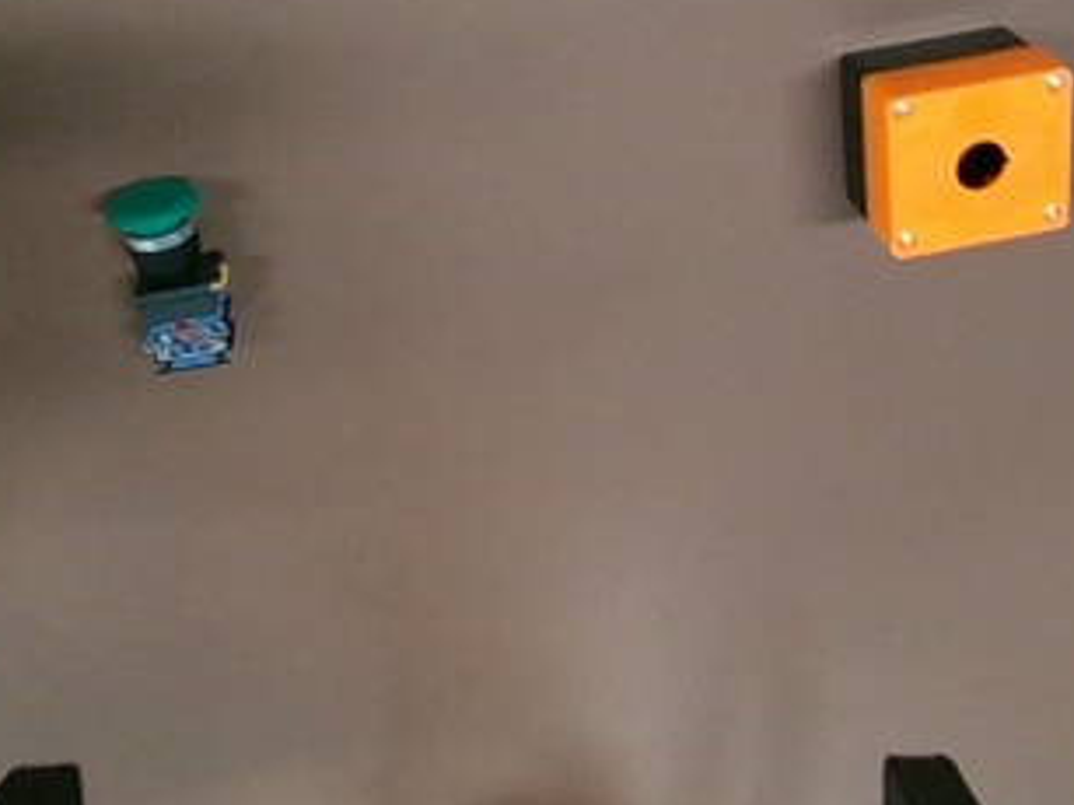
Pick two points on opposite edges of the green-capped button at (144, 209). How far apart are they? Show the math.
Physical span ≈ 3.7 cm
Edge pixels: (106, 215), (196, 202)
Apparent span = √((196 − 106)² + (215 − 202)²) = 91 px
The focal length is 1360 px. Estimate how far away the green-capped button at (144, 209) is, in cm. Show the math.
Depth = focal length × physical span / apparent span = 1360 × 3.7 / 91 = 55.3 cm
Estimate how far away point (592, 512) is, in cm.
68.3
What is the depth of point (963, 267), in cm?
64.8
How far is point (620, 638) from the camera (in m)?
0.72
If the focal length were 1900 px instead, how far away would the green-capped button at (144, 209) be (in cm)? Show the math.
Depth = focal length × physical span / apparent span = 1900 × 3.7 / 91 = 77.3 cm
